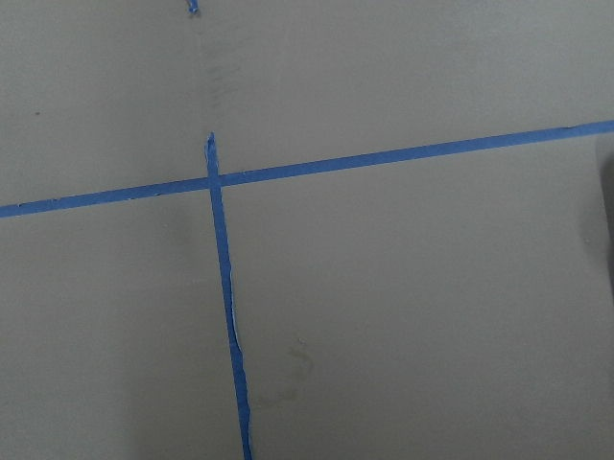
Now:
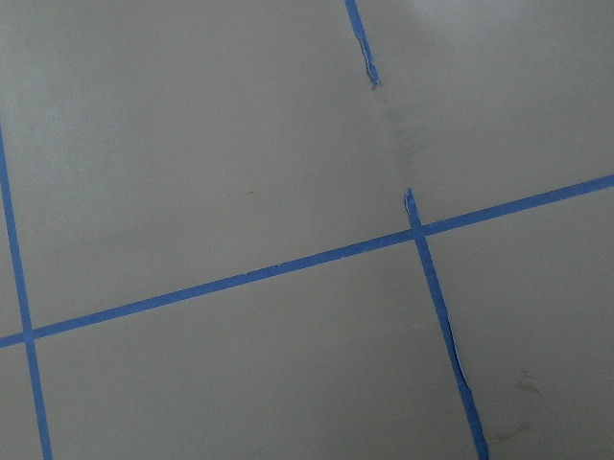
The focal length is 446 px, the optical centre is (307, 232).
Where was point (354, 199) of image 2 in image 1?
[151, 137]
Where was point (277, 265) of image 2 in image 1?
[56, 199]
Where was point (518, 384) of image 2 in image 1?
[290, 351]
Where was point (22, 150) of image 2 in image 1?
out of view
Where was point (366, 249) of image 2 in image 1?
[155, 193]
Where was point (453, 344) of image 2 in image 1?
[231, 303]
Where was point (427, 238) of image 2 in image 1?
[222, 189]
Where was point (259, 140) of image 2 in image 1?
[55, 56]
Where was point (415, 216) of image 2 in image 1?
[214, 163]
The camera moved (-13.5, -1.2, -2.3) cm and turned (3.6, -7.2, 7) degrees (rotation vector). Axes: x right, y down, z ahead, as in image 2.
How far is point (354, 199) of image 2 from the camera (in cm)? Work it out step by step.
Match in image 1: (151, 137)
Lens distortion: small
With the camera's turn undone = (151, 137) rotated by (-3.6, 7.2, -7) degrees = (205, 184)
Shift in x = 205 - 354 = -149 px
Pixels from centre = 205 - 307 = -102 px
Depth = (focal length × move right - pixels from centre × move ahead) / shift = (446 × (-13.5) - (-102) × (-2.3)) / (-149) = (-6021 - 234.6) / (-149) = -6255.6 / (-149) = 42.0 cm
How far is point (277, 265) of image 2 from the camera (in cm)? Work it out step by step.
Match in image 1: (56, 199)
Lens distortion: small
With the camera's turn undone = (56, 199) rotated by (-3.6, 7.2, -7) degrees = (125, 254)
Shift in x = 125 - 277 = -152 px
Pixels from centre = 125 - 307 = -182 px
Depth = (focal length × move right - pixels from centre × move ahead) / shift = (446 × (-13.5) - (-182) × (-2.3)) / (-152) = (-6021 - 418.6) / (-152) = -6439.6 / (-152) = 42.4 cm
